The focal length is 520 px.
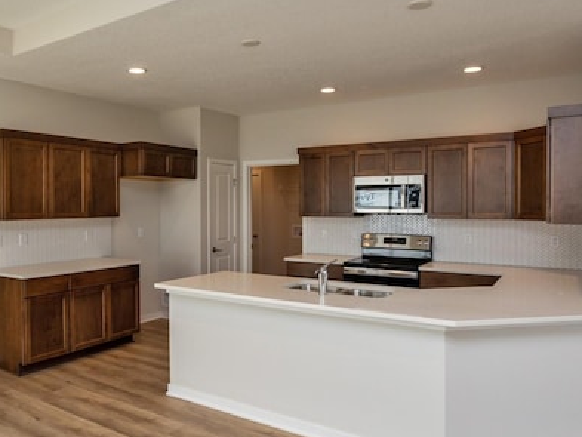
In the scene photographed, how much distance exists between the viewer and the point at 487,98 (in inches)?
211

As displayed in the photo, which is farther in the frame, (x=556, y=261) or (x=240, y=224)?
(x=240, y=224)

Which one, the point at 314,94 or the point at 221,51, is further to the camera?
the point at 314,94

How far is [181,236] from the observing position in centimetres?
618

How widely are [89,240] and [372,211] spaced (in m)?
3.05

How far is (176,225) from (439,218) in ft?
9.83

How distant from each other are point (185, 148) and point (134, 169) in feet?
2.49

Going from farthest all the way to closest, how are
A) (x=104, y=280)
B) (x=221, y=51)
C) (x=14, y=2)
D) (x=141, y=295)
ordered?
(x=141, y=295), (x=104, y=280), (x=221, y=51), (x=14, y=2)

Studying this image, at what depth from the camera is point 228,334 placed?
3.57 meters

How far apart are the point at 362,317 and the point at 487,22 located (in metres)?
2.07

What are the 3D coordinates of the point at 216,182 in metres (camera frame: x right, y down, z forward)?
(-0.93, -0.44, 6.36)

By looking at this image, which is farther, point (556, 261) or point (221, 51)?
point (556, 261)

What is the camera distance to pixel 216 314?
3.61 metres

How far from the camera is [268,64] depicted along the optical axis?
169 inches

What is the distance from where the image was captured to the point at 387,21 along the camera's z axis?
3371 mm

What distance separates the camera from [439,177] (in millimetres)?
5269

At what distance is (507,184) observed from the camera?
4.99 meters

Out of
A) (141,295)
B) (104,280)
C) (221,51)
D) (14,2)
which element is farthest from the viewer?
(141,295)

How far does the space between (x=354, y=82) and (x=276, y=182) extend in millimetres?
3622

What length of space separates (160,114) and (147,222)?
1380 millimetres

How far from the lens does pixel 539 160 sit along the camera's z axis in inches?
185

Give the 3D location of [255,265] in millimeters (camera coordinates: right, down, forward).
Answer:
(-588, 760, 8265)

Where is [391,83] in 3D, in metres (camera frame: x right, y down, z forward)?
(0.95, -1.30, 5.13)
